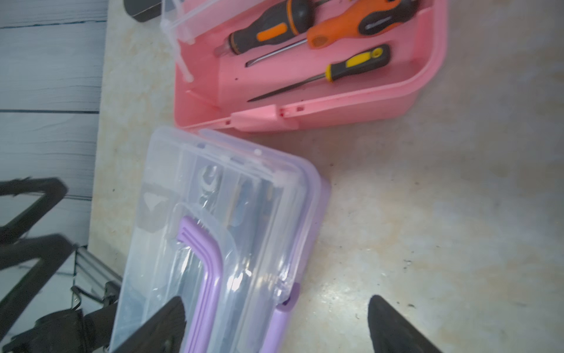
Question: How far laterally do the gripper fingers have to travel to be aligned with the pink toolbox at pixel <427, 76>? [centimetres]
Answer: 9.0 centimetres right

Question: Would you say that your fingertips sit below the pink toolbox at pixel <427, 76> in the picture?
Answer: yes

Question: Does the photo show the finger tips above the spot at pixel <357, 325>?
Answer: yes

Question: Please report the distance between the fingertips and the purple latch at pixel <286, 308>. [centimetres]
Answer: 6.8 centimetres

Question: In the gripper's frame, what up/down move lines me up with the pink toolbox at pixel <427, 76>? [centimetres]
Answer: 8.8 centimetres up

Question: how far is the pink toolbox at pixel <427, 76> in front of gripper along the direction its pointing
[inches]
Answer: 2.9 inches

